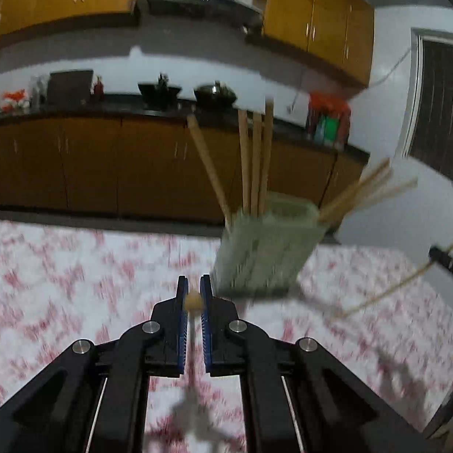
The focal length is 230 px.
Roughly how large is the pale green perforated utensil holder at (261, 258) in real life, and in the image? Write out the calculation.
Physical size ≈ 17.0 cm
Opposite edges: (236, 296), (296, 197)
Size in the image = √((296 − 236)² + (296 − 197)²) = 116 px
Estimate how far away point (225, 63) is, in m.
1.520
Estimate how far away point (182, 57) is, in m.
1.461
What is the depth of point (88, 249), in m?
0.358
